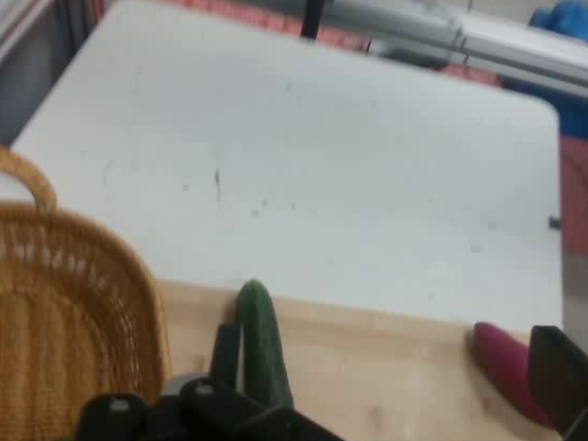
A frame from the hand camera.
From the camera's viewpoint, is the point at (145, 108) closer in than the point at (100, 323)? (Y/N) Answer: N
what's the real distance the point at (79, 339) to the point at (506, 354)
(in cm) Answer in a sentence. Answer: That's roughly 36.0 centimetres.
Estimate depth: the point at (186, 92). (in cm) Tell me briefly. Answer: 74.7 centimetres from the camera.
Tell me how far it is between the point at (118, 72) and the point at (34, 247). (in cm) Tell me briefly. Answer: About 28.2 centimetres apart.
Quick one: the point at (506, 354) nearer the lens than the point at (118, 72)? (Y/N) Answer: Y
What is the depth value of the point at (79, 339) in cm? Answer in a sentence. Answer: The depth is 52.1 centimetres.
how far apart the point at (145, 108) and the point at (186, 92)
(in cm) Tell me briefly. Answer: roughly 5.5 centimetres
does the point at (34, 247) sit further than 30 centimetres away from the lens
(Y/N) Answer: Y
